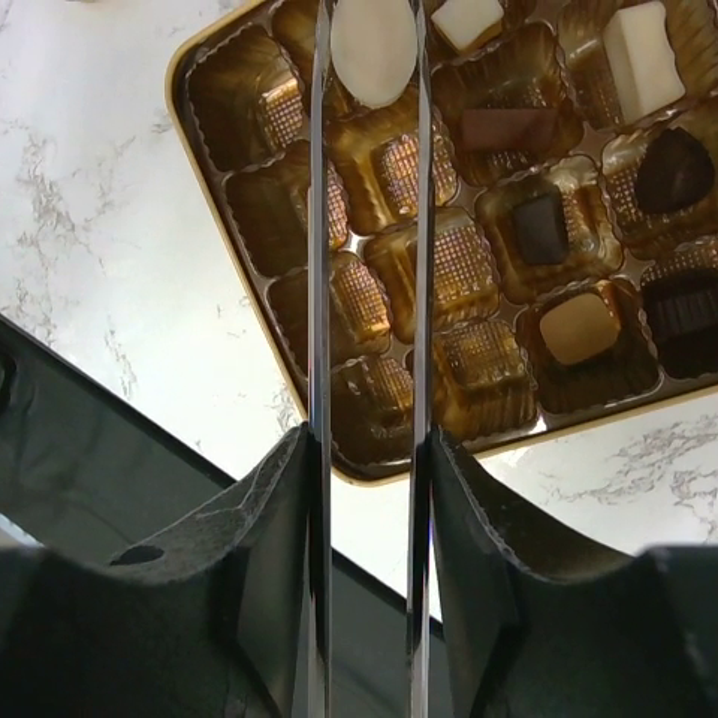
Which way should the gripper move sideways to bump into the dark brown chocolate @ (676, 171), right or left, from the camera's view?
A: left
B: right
B: right
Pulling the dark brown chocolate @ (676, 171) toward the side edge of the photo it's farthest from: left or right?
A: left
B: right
A: left
